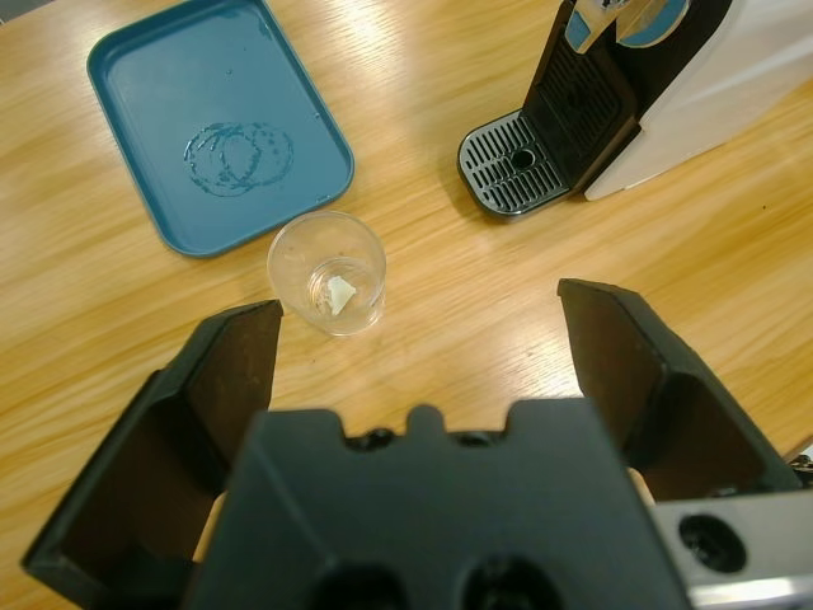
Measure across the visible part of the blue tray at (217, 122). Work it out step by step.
Actual size ≈ 17.2 cm
Edge pixels: (126, 161), (308, 76)
Size in pixels = √((308 − 126)² + (161 − 76)²) = 201 px
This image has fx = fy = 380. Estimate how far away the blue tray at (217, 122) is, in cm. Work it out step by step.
Distance = focal length × actual size ÷ size in pixels = 380 × 17.2 ÷ 201 = 32.5 cm
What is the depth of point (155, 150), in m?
0.323
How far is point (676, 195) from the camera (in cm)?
34.8
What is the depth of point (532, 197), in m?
0.313
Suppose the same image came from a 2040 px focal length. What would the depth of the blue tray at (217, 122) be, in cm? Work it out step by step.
Distance = focal length × actual size ÷ size in pixels = 2040 × 17.2 ÷ 201 = 174.6 cm
